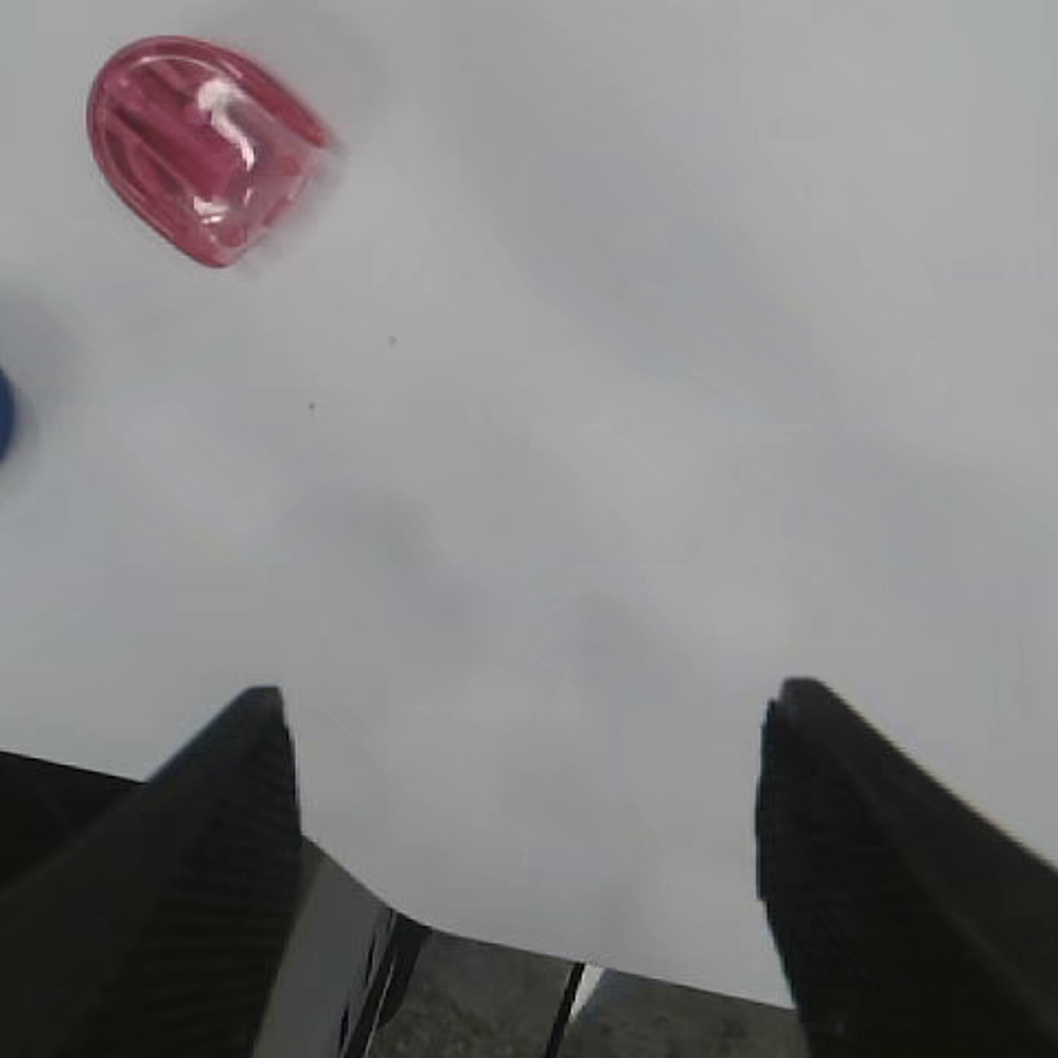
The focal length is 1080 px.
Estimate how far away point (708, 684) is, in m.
0.263
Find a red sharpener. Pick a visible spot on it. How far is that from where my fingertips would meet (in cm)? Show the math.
Where the fingertips would meet: pixel (524, 714), depth ≈ 12.1 cm
Red sharpener: pixel (201, 148), depth ≈ 21.2 cm
Forward = object depth - fingertip depth = 21.2 - 12.1 = 9.1 cm
Right of the fingertips ≈ -6.4 cm
Down from the fingertips ≈ -9.2 cm
Distance = √(forward² + right² + down²) = √(9.1² + (-6.4)² + (-9.2)²) = 14.4 cm
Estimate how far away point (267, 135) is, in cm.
21.2
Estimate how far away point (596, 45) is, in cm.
22.0
